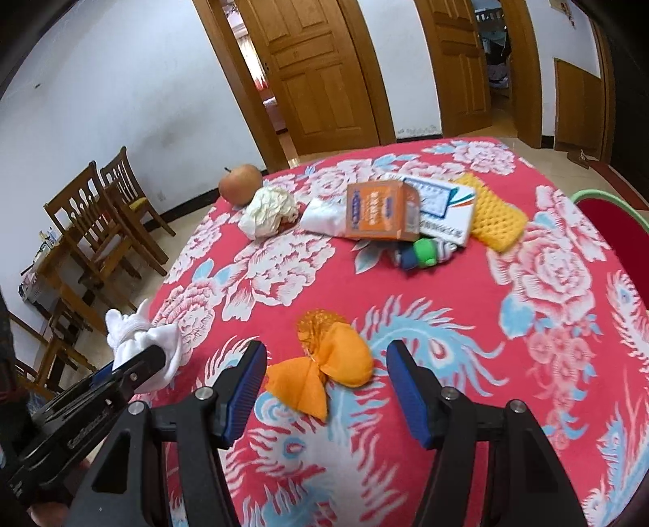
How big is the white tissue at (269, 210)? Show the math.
Physical span ≈ 6.7 cm
Opposite edges: (242, 230), (291, 194)
Span in pixels = √((291 - 242)² + (230 - 194)²) = 61 px
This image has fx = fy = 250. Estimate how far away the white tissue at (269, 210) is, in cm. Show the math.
Depth = focal length × physical span / span in pixels = 250 × 6.7 / 61 = 27.5 cm
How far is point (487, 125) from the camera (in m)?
1.671
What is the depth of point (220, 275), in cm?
26.1
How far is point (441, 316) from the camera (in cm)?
15.5
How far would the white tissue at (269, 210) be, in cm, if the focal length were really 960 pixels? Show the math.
Depth = focal length × physical span / span in pixels = 960 × 6.7 / 61 = 105.4 cm
